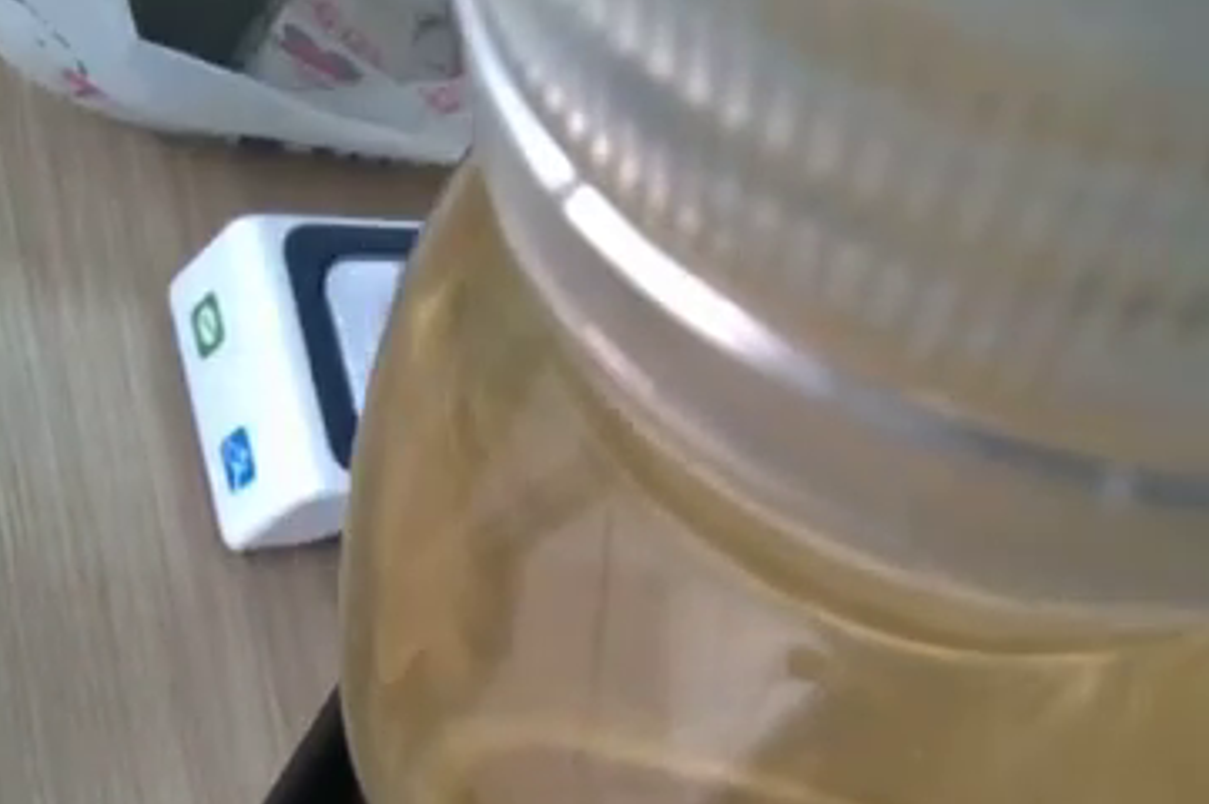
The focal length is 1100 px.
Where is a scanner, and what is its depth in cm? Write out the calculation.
Pixel: (303, 380)
Endpoints: (221, 537), (305, 217)
Span in pixels = sqrt((305 - 221)^2 + (537 - 217)^2) = 331 px
Actual span: about 10.0 cm
Distance from the camera = focal length * actual span / span in pixels = 1100 * 10.0 / 331 = 33.2 cm
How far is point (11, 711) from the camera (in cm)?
29.1
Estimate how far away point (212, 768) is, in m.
0.325
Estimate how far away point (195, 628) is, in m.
0.331
